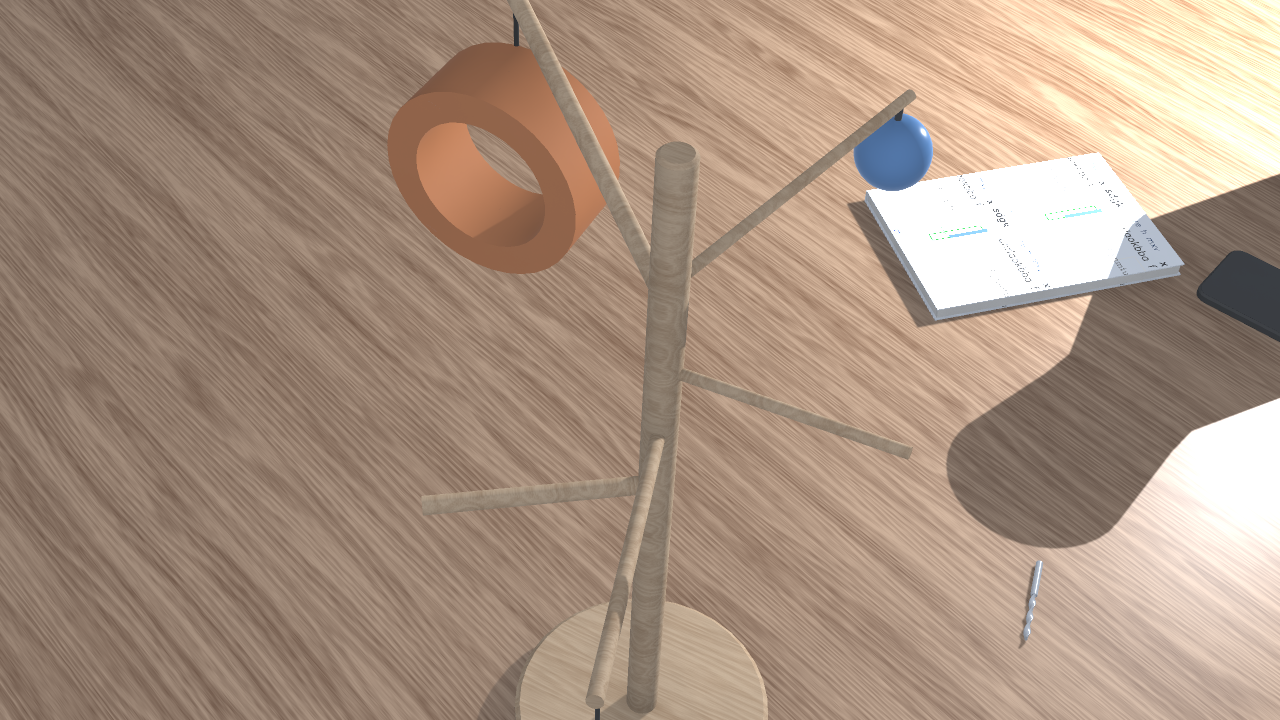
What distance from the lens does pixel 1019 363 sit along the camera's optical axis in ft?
3.891

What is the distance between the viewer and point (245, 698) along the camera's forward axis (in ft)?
3.158

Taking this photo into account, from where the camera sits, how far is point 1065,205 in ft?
4.260

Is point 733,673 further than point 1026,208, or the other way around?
point 1026,208

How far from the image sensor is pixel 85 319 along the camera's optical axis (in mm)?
1184

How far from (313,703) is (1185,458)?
629 mm

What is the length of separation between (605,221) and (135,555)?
461 millimetres

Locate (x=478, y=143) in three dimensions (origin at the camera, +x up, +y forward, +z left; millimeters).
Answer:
(186, 1347, 139)

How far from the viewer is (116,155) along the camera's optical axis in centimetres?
131.9

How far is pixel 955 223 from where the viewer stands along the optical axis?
4.192 ft

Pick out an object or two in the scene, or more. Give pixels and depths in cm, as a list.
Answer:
- book (1021, 235): 127.0 cm

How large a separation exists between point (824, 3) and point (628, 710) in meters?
0.815

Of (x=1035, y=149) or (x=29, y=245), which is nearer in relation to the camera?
(x=29, y=245)

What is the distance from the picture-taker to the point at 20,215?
126.3 cm

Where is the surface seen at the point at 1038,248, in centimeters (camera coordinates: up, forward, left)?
(9.0, 126.0, -32.0)

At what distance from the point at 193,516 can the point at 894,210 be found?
1.979ft

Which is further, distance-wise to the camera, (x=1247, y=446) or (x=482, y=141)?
(x=482, y=141)

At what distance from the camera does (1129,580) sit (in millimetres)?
1048
